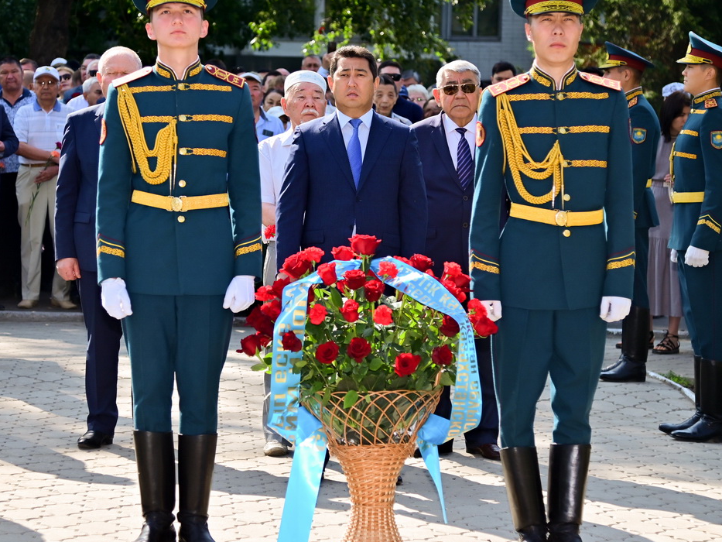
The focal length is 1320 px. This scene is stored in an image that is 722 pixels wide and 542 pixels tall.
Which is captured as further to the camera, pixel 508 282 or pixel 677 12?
pixel 677 12

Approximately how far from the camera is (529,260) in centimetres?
525

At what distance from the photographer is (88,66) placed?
1384 cm

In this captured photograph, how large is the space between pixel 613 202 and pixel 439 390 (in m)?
1.01

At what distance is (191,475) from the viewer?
5.28 metres

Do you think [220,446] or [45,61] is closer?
[220,446]

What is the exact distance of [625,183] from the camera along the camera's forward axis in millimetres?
5284

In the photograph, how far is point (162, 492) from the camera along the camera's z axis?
5.27 metres

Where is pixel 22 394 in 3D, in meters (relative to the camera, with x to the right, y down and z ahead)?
(-2.23, 0.81, 8.60)

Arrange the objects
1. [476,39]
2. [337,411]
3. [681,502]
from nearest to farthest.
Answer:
[337,411] < [681,502] < [476,39]

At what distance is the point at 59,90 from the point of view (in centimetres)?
1298

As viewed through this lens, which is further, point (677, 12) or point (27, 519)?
point (677, 12)

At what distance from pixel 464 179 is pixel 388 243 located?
893 millimetres

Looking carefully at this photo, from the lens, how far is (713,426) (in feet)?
25.7

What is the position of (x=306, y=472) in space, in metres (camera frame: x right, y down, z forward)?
(-0.21, 0.78, 5.14)

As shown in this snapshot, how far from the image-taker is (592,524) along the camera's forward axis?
19.4 feet

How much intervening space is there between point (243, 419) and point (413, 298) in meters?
3.20

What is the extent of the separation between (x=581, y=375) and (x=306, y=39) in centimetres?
2737

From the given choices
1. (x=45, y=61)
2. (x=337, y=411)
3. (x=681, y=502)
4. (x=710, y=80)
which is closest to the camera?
(x=337, y=411)

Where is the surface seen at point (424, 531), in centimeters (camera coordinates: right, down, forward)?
(27, 113, 573)

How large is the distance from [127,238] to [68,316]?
694 cm

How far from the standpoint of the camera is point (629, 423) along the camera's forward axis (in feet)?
26.8

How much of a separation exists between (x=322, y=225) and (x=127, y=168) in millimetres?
1478
